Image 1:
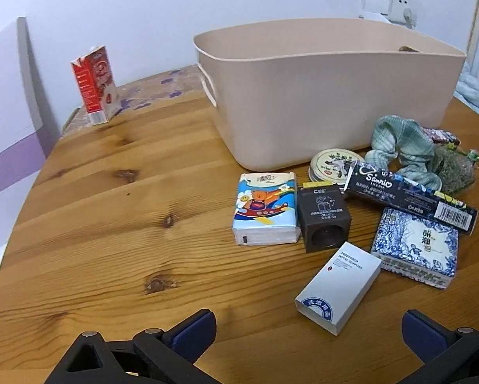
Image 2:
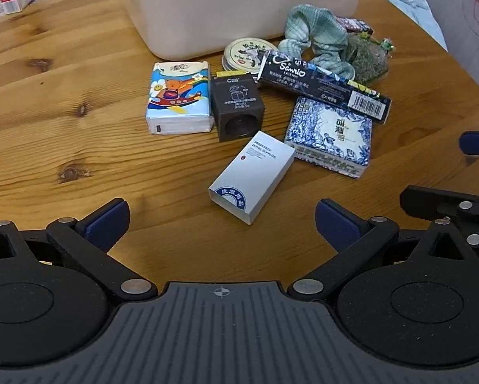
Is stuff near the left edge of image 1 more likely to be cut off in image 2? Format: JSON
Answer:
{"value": "yes"}
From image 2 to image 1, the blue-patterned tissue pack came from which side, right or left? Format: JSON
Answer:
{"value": "left"}
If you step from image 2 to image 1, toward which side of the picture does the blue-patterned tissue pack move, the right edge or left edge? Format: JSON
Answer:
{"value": "right edge"}
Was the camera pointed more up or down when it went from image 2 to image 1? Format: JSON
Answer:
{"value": "up"}
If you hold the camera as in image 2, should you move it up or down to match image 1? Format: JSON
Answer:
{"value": "up"}
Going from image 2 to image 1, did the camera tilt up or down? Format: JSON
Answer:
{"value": "up"}
